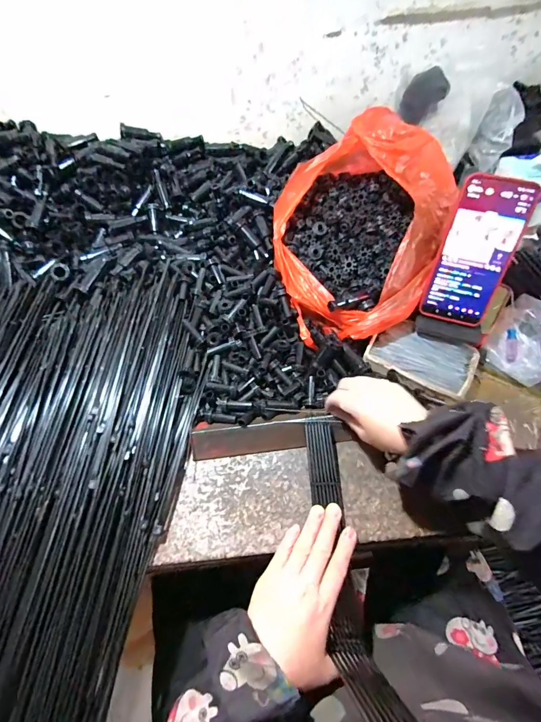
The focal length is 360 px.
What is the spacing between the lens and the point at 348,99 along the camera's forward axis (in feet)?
2.02

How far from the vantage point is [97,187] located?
1.961ft

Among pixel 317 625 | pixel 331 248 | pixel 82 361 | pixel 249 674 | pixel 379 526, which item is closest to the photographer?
pixel 249 674

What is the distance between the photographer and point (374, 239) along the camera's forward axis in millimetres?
487

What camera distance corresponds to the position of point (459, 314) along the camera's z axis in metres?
0.46

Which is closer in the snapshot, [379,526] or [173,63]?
[379,526]

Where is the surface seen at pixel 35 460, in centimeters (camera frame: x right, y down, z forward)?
(-26.1, 11.0, 39.8)

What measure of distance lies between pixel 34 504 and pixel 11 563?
56 mm

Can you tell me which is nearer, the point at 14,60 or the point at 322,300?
the point at 322,300

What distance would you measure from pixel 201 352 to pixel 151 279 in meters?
0.15

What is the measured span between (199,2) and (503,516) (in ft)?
2.45

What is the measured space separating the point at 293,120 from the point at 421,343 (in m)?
0.47

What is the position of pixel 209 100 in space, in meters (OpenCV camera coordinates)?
(-0.104, -0.447, 0.616)

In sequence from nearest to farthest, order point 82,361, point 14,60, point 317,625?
point 317,625 → point 82,361 → point 14,60

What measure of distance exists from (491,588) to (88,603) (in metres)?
0.51

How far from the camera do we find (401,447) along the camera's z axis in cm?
33.3

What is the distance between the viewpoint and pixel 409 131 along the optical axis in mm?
460

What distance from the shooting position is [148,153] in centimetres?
63.4

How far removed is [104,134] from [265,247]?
0.38m

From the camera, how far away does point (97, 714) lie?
1.020 feet

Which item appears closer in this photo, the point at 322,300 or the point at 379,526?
the point at 379,526

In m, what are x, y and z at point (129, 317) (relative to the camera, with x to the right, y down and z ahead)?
(-0.187, -0.058, 0.475)

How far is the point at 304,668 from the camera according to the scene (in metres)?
0.30
